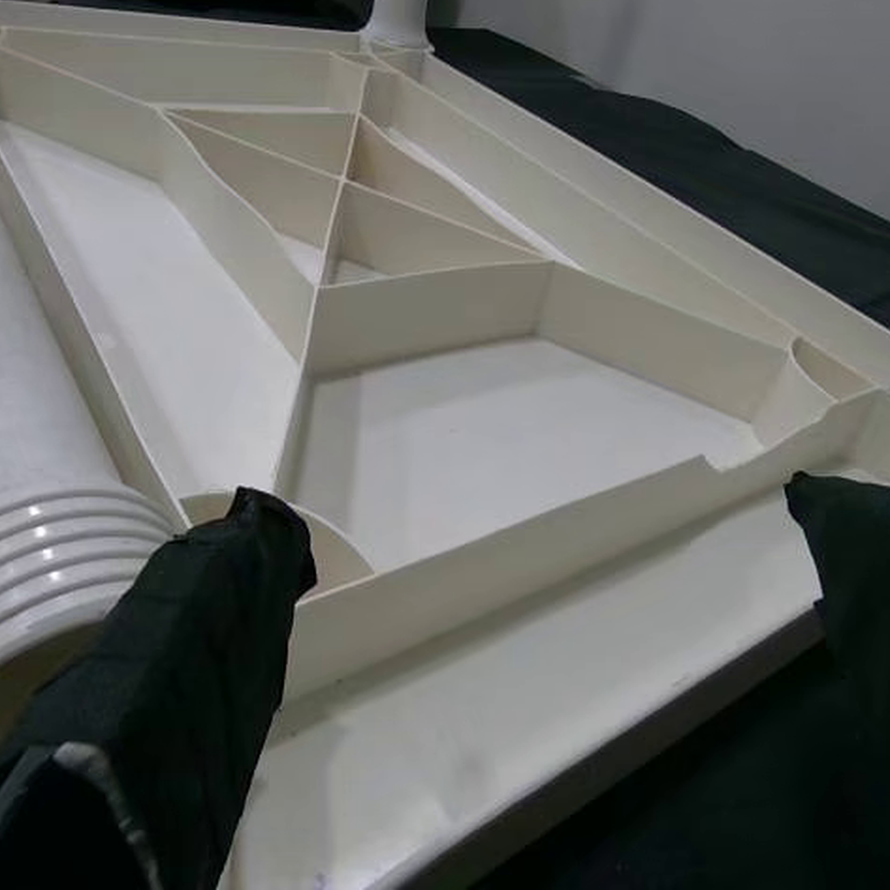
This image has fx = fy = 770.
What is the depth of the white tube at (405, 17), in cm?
53.2
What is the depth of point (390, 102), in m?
0.48
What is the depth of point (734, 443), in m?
0.28
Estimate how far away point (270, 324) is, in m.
0.27
